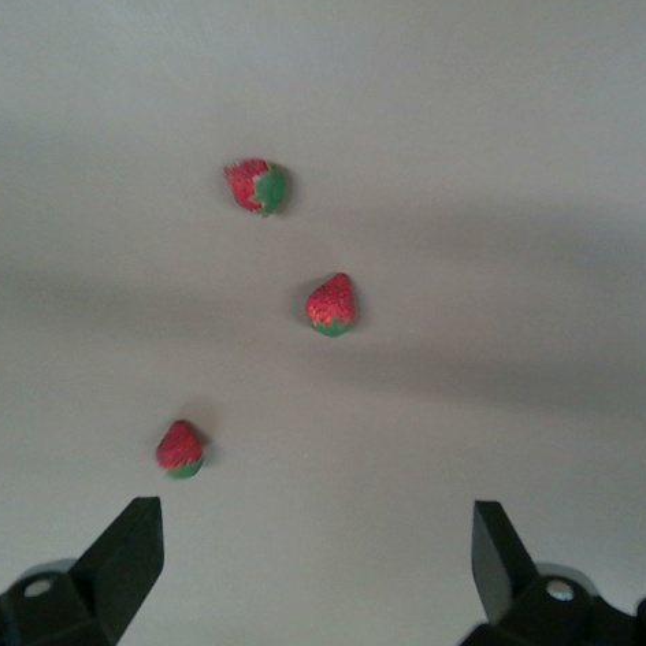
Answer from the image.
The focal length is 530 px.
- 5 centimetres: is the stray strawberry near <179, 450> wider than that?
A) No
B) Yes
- A
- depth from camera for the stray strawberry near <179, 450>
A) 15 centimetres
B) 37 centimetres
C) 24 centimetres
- B
